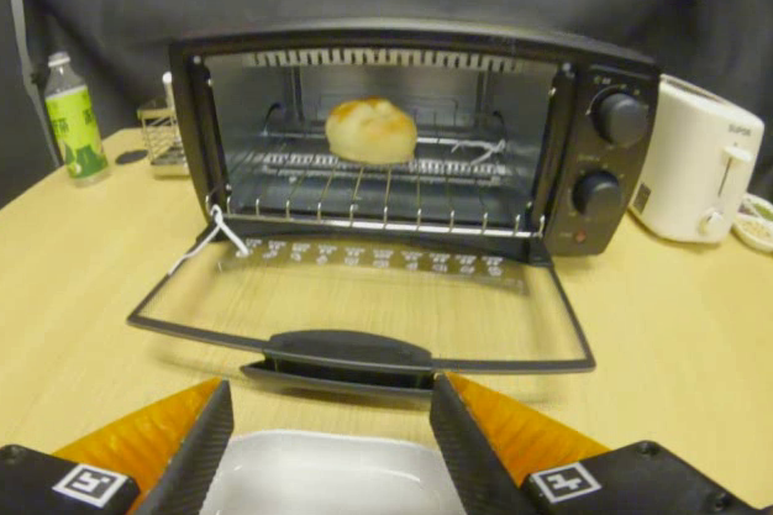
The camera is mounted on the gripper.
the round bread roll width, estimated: 0.068 m
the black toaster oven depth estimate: 0.209 m
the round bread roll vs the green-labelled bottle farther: The green-labelled bottle
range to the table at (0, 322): 0.218 m
